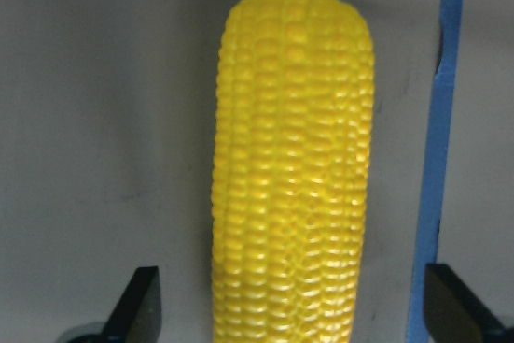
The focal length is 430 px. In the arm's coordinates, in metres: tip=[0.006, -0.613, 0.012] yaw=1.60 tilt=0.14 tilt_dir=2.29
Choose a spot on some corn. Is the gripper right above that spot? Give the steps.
Corn: at (296, 88)
Going straight down, the gripper lands at: (287, 275)
Gap right in the picture ≈ -0.004 m
Gap up in the picture ≈ 0.067 m
Picture right, in the arm's axes = (cos(yaw), sin(yaw)) = (cos(1.60), sin(1.60)) = (-0.029, 1.000)
Picture up, in the arm's axes = (-sin(yaw), cos(yaw)) = (-1.000, -0.029)
Move = gap right × picture right + gap up × picture up = -0.004 × (-0.029, 1.000) + 0.067 × (-1.000, -0.029) = (-0.067, -0.006) m
Target = tip + move = (0.006, -0.613) + (-0.067, -0.006) = (-0.061, -0.619) m
Distance to move = √((-0.067)² + (-0.006)²) = 0.067 m
Lined up (within 0.02 m)? 0.067 ≥ 0.02, so no
